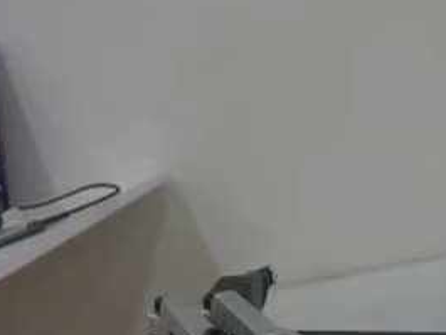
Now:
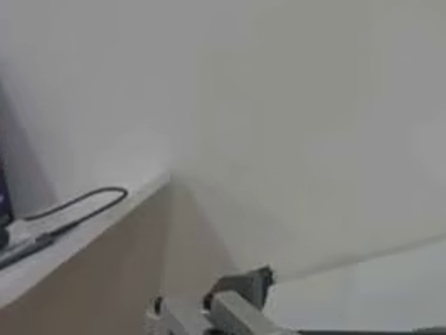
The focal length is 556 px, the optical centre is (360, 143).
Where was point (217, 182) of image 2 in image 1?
[209, 188]
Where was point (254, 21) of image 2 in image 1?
[258, 34]
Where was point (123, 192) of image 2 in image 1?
[115, 189]
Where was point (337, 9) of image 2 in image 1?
[337, 29]
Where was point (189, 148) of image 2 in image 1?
[185, 153]
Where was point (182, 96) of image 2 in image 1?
[183, 102]
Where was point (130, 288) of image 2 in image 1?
[115, 286]
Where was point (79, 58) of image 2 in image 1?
[88, 57]
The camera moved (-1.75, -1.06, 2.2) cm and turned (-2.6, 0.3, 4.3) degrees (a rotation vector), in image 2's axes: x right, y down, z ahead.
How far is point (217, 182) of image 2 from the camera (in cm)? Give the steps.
In image 1: (209, 188)
Lens distortion: small
With the camera's turn undone = (209, 188) rotated by (2.6, -0.3, -4.3) degrees = (209, 174)
Parallax in x = 209 - 217 = -8 px, too small to triangulate
Depth by eye: about 78.1 cm
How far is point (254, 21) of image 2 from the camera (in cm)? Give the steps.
In image 1: (258, 34)
Lens distortion: small
With the camera's turn undone = (258, 34) rotated by (2.6, -0.3, -4.3) degrees = (245, 16)
Parallax in x = 245 - 254 = -9 px, too small to triangulate
Depth by eye: about 72.7 cm
